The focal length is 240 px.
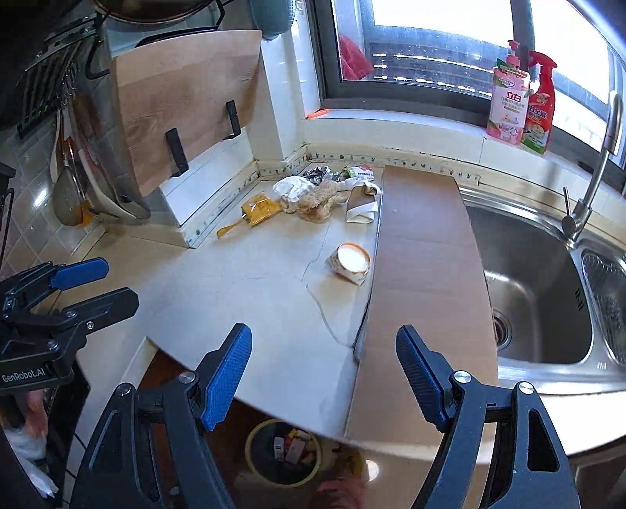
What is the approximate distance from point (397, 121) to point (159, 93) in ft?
1.78

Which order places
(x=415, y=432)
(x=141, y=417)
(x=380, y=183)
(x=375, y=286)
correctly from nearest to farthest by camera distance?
(x=141, y=417) < (x=415, y=432) < (x=375, y=286) < (x=380, y=183)

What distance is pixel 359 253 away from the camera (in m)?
0.38

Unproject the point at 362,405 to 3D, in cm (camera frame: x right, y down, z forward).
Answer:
(5.4, 16.7, 24.7)

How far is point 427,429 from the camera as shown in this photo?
212mm

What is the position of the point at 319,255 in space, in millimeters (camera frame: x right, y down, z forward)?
(6, -15, 399)

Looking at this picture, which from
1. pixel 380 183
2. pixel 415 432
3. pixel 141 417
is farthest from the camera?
pixel 380 183

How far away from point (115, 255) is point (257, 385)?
59.1 cm

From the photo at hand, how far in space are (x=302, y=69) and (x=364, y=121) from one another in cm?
23.5

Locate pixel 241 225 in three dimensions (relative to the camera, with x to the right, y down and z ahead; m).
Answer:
(-0.155, -0.080, 0.480)

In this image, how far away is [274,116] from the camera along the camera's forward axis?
50.6 cm

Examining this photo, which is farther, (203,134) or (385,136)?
(385,136)

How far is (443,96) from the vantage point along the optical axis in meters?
0.52

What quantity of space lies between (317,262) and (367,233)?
0.360 ft

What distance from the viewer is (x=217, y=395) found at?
76mm

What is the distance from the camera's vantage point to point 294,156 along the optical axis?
0.62m

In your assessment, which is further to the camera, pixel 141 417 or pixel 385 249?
pixel 385 249

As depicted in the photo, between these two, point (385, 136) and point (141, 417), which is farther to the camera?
point (385, 136)

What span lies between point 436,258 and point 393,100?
0.54 metres

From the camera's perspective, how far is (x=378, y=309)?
0.32 m

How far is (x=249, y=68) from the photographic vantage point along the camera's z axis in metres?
0.38

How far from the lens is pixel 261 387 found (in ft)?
0.92

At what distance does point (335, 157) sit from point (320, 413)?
63.9 centimetres
